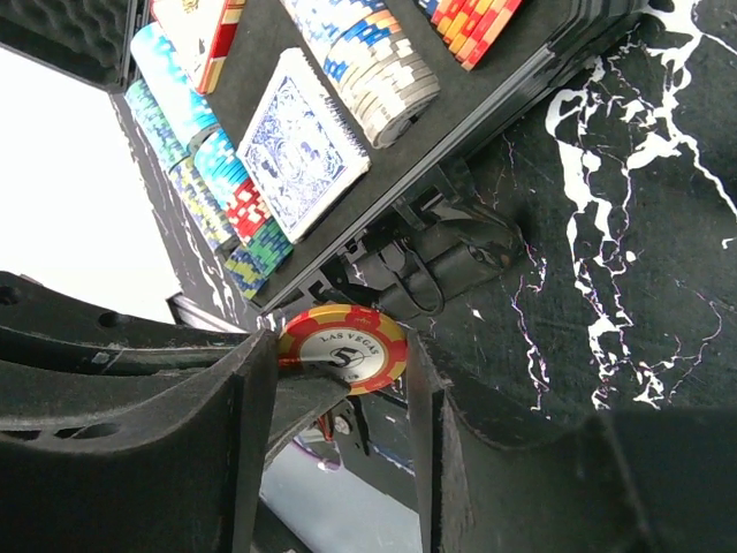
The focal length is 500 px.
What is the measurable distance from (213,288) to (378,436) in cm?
27.9

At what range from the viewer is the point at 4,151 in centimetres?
56.2

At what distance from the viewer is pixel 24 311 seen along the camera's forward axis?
0.16 metres

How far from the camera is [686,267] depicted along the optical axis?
0.642 ft

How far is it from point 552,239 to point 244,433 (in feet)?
0.58

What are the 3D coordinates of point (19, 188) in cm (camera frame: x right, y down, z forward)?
(-40.9, -10.3, 57.8)

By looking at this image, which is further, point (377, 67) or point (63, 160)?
point (63, 160)

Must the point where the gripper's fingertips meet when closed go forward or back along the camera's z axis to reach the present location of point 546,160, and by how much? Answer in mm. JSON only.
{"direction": "forward", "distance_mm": 72}

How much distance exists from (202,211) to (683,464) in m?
0.36

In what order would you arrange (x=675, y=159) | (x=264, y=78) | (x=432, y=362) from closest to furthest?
(x=432, y=362)
(x=675, y=159)
(x=264, y=78)

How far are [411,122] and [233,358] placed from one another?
0.13m

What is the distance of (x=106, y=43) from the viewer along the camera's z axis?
385 mm

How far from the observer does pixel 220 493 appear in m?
0.09

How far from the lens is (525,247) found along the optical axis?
0.24 metres

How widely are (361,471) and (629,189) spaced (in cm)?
39.3

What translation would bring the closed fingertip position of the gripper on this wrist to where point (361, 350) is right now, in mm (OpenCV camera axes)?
(6, 3, -2)

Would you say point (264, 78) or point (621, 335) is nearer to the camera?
point (621, 335)

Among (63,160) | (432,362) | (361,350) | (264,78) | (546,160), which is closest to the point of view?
(432,362)

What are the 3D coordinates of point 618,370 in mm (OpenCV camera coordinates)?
(119, 45, 236)

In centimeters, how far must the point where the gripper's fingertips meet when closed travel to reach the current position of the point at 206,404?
6.6

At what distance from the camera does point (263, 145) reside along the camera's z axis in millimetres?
275

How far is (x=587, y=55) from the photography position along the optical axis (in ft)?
0.56

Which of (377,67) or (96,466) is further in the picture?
(377,67)

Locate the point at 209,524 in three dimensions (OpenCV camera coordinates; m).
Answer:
(-0.028, 0.043, 0.086)

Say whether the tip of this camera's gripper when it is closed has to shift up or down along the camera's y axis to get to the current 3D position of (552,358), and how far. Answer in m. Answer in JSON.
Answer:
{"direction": "down", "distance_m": 0.024}

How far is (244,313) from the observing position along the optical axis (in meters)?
0.56

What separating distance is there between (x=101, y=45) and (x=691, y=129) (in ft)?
1.33
